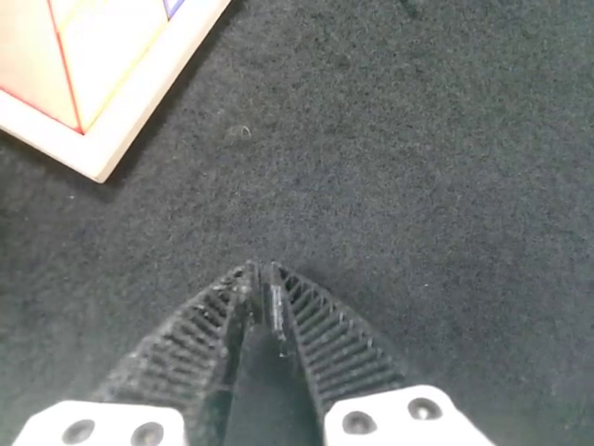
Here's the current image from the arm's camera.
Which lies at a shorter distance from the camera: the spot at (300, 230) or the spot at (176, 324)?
The spot at (176, 324).
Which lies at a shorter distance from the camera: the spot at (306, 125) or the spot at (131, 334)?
The spot at (131, 334).
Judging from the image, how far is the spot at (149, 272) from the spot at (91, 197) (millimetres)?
31 mm.
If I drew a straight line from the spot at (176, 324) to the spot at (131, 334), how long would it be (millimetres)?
42 mm.
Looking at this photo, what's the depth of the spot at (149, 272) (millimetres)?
139 mm.
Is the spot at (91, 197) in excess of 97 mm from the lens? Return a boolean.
True
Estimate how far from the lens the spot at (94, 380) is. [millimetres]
130 mm.
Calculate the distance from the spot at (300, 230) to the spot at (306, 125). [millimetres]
41 mm.
